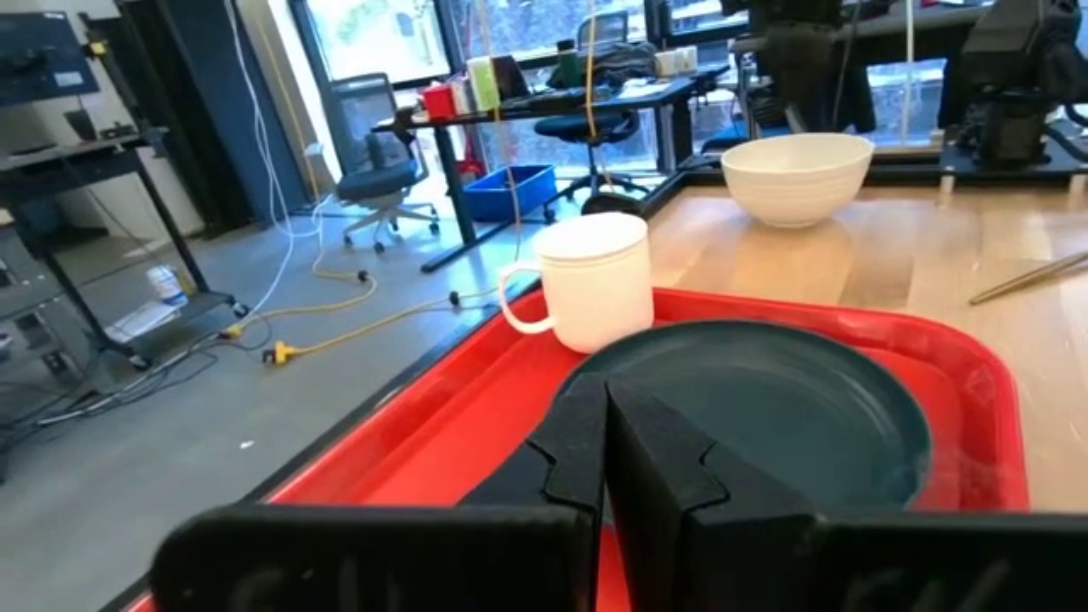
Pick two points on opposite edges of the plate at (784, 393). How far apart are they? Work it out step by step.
Actual size ≈ 18.4 cm
Opposite edges: (630, 337), (926, 468)
Size in the image = √((926 - 630)² + (468 - 337)²) = 324 px
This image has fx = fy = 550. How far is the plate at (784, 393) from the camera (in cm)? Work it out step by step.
Distance from the camera = focal length · actual size / size in the image = 550 · 18.4 / 324 = 31.2 cm
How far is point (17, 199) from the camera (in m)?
2.23
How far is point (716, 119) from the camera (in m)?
2.61
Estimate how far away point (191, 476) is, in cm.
185.9
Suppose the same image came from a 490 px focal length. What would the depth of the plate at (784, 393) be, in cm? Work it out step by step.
Distance from the camera = focal length · actual size / size in the image = 490 · 18.4 / 324 = 27.8 cm
